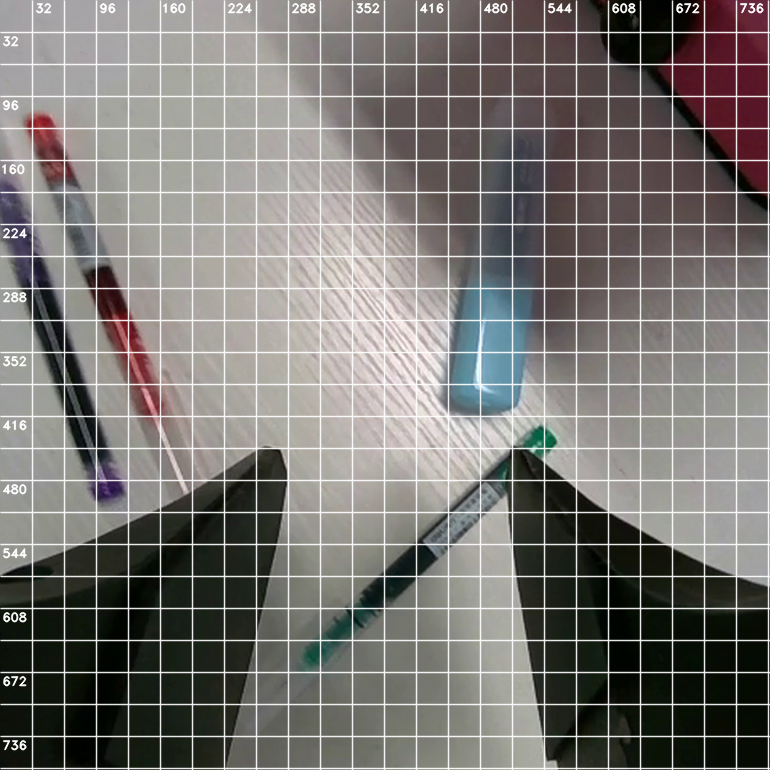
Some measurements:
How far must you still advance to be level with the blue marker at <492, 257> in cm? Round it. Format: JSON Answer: {"result_cm": 9}
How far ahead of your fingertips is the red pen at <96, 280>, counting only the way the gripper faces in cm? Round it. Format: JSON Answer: {"result_cm": 8}
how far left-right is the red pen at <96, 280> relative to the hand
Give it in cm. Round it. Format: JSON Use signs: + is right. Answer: {"right_cm": -10}
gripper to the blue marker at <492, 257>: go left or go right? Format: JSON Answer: {"result": "right"}
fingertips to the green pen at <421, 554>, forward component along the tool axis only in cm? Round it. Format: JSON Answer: {"result_cm": 1}
